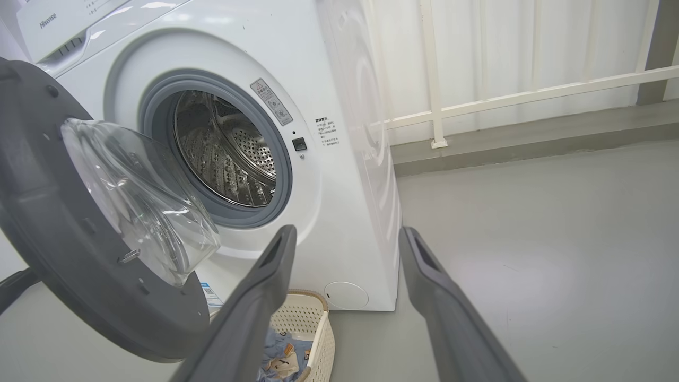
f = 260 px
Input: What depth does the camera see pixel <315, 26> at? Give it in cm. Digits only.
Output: 32.4
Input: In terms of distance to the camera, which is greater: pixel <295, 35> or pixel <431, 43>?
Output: pixel <431, 43>
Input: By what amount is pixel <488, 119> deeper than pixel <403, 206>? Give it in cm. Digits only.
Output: 18.0
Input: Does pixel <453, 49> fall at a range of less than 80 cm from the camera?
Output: Nope.
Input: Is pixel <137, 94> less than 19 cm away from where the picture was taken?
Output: Nope.
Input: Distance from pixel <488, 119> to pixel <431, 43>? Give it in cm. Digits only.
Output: 44.8
